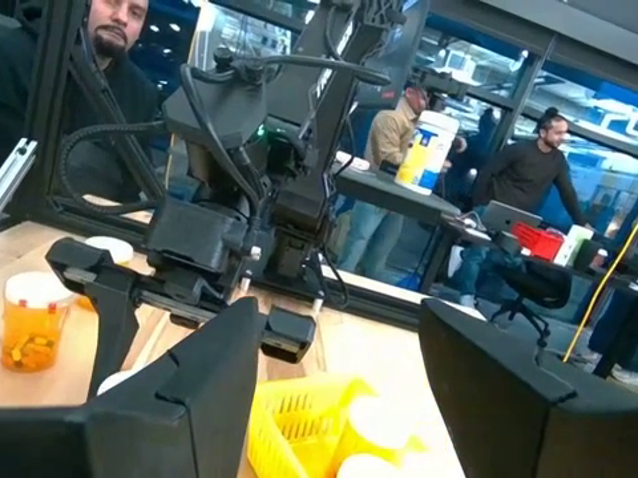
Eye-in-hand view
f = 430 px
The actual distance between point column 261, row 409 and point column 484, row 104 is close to 143.7 inches.
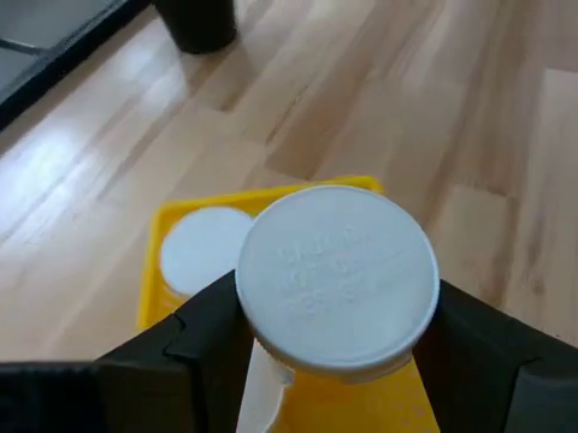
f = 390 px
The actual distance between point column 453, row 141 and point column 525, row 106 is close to 2.6 inches.
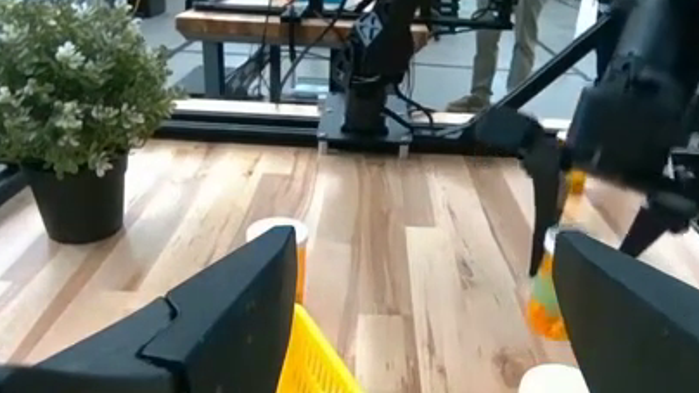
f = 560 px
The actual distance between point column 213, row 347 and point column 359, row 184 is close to 22.9 inches.
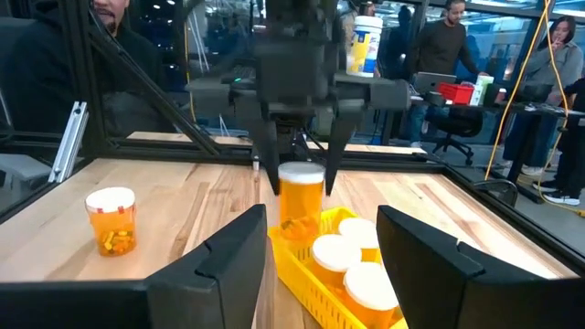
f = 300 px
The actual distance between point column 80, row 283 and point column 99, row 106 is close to 24.2 inches.
